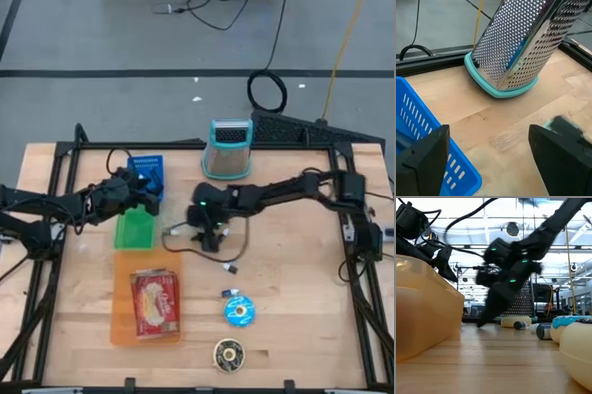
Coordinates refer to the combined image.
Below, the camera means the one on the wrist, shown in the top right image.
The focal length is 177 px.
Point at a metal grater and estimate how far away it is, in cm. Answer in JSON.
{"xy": [525, 44], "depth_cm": 24.3}
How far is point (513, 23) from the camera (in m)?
0.24
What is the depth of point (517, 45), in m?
0.25
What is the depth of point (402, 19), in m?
2.14
